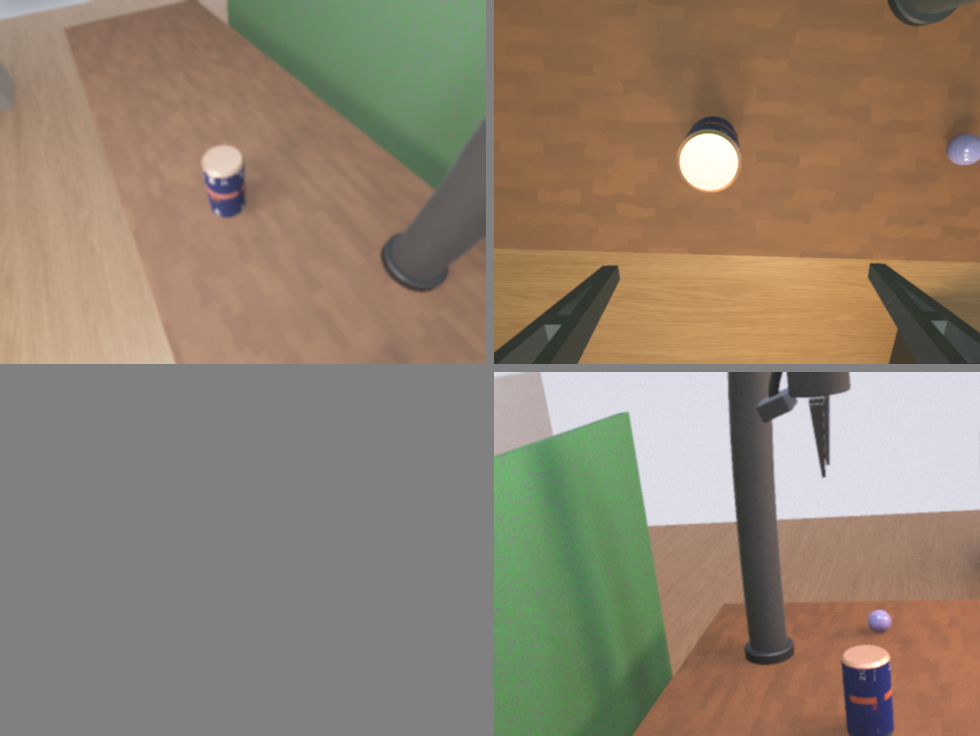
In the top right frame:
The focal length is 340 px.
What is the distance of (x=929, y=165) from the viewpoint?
1.567 feet

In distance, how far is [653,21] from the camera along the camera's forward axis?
414 mm

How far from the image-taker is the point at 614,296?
159.8cm

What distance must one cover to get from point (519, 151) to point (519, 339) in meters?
0.471

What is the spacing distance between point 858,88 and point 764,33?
14.1 cm

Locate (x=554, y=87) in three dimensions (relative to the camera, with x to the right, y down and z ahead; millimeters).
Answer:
(-230, -119, 433)

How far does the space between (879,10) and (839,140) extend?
163 mm

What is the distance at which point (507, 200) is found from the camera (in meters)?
0.475

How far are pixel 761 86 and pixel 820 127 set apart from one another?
9.6cm

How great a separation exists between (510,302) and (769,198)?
1.656 meters

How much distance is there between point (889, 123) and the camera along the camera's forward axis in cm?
45.8

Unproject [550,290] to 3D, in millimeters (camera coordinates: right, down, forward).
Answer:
(-870, 505, 1576)

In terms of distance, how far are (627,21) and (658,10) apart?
4.0 centimetres

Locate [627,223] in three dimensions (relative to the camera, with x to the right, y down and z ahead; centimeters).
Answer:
(-15.8, 6.0, 49.1)

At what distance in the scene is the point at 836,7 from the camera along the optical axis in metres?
0.414

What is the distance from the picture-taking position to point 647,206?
48.4 centimetres

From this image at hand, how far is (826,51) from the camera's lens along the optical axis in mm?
429

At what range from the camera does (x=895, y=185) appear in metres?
0.485
